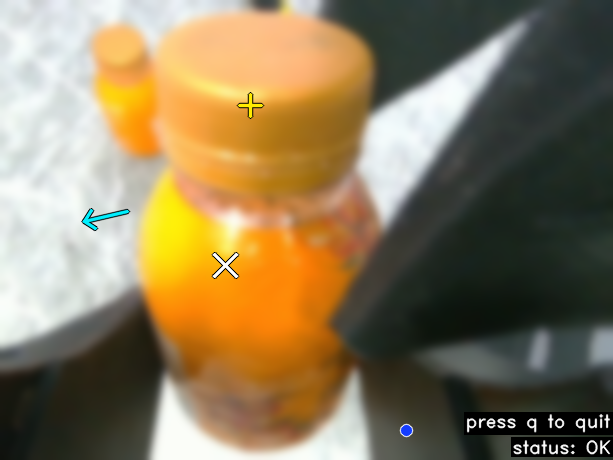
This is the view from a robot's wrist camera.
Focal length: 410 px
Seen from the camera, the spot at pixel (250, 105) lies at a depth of 2.4 in.
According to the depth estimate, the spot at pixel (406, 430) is 3.2 in from the camera.
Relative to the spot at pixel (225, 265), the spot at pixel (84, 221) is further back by 11.5 in.
